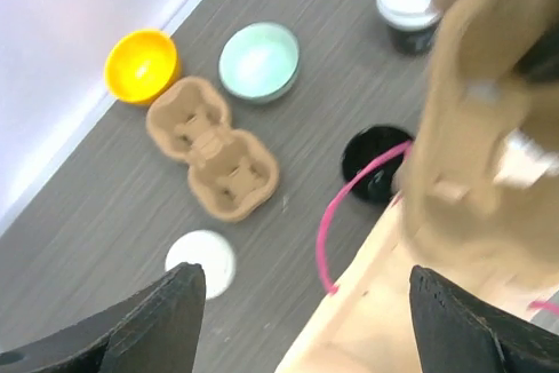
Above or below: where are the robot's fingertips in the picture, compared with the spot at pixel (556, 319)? above
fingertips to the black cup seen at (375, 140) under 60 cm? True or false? true
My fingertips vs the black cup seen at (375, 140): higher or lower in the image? lower
